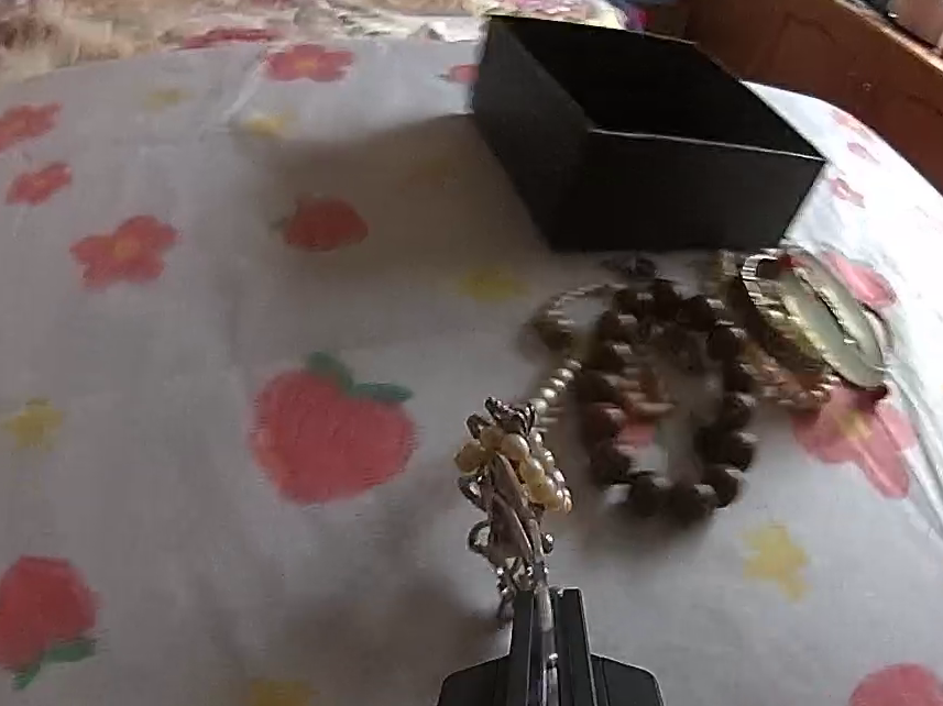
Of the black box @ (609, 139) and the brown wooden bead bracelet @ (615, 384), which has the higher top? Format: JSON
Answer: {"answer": "black box"}
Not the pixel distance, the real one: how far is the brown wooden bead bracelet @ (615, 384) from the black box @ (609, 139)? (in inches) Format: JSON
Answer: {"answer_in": 3.5}
